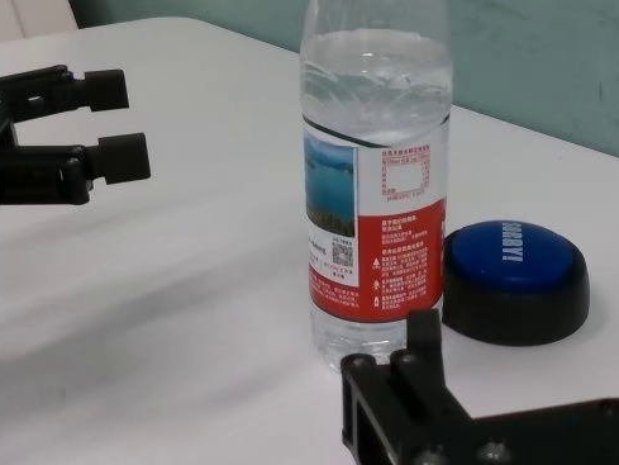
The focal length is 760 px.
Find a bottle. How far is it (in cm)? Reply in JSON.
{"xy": [374, 53], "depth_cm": 29.3}
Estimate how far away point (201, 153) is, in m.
0.602
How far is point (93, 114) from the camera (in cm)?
67.5
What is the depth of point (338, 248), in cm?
32.8
